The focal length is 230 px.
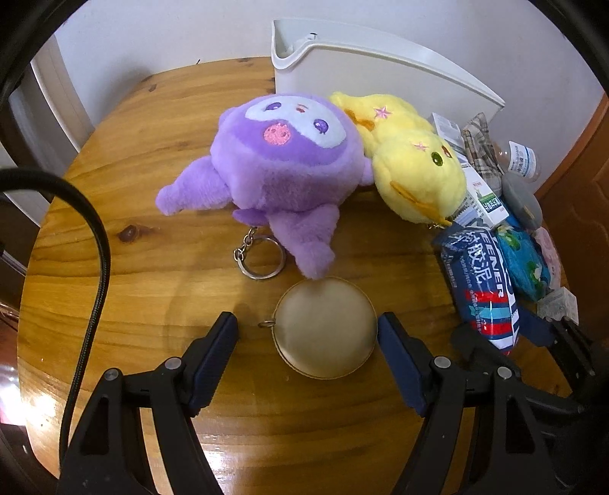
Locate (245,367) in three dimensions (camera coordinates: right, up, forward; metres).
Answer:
(-0.034, -0.063, 0.115)

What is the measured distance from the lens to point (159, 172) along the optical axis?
174mm

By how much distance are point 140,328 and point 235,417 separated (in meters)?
0.079

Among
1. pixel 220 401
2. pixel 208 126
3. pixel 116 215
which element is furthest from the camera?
pixel 208 126

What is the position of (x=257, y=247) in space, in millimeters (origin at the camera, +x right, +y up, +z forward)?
(-31, 4, 148)

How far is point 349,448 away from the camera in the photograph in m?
0.098

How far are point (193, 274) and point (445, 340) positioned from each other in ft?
0.572

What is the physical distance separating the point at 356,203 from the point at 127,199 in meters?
0.196

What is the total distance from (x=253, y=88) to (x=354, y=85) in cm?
16.8

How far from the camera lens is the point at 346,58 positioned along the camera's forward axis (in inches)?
6.05

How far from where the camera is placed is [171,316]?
4.78 inches

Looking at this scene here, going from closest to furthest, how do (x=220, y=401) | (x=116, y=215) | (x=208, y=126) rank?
(x=220, y=401)
(x=116, y=215)
(x=208, y=126)

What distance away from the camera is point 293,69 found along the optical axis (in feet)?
0.532

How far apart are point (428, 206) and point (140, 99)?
429 millimetres

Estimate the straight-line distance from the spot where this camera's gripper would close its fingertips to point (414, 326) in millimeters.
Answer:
73

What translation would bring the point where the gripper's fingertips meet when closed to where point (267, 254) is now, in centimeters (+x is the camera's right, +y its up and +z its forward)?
(-2.4, 3.4, 1.6)

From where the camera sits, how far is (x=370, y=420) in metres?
0.107

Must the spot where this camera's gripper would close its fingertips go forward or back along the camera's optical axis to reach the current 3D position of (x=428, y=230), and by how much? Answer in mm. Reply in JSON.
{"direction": "forward", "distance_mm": 41}

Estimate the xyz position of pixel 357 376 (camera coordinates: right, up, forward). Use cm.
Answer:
(3.0, -7.2, 12.0)

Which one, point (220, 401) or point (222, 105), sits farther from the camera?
point (222, 105)

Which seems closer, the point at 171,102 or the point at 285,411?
the point at 285,411

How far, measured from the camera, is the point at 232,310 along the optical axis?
0.129 m

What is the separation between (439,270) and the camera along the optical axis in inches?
6.20

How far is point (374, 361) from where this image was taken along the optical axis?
0.126 meters

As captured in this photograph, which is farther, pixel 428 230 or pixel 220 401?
pixel 428 230

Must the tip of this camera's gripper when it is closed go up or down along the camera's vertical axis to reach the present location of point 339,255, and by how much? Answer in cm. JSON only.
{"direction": "up", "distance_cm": 3.3}

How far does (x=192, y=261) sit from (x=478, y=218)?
19.2 centimetres
